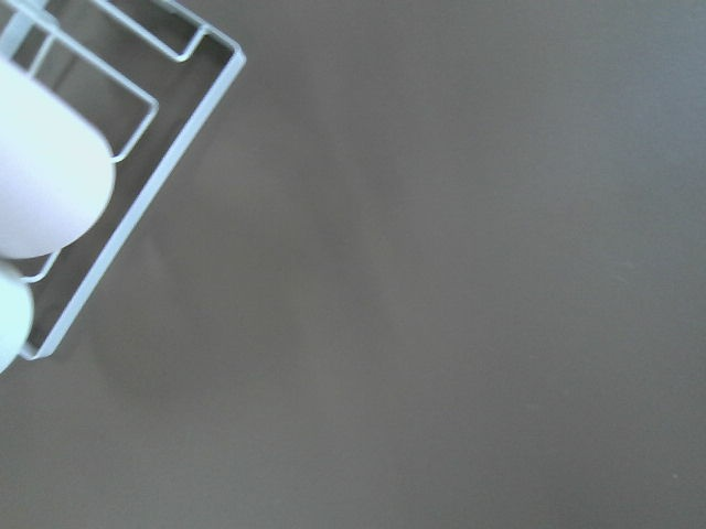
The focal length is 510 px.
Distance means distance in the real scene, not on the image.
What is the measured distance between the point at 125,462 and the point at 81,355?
6.8 centimetres

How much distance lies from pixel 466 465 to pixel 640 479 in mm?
97

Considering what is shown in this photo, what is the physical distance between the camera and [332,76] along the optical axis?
29.9 cm

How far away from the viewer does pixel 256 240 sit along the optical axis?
0.300 metres

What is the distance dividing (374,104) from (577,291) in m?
0.158

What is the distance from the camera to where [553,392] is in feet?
0.955

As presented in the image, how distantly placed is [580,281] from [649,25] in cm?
15.0

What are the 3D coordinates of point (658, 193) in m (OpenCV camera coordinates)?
(0.170, -0.042, 0.287)

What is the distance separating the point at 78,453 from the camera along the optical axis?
30.0 centimetres

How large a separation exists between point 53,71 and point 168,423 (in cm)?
21.5

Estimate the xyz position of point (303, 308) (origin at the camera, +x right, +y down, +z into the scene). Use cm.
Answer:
(-2.9, 2.4, 29.8)

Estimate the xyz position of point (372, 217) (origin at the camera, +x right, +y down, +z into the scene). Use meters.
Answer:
(0.011, -0.029, 0.297)

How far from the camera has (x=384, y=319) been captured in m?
0.296

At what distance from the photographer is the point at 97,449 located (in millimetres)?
300

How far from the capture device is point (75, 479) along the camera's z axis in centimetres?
30.0

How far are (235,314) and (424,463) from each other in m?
0.139

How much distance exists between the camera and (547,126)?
0.966 feet

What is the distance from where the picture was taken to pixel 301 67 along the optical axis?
29.9 centimetres
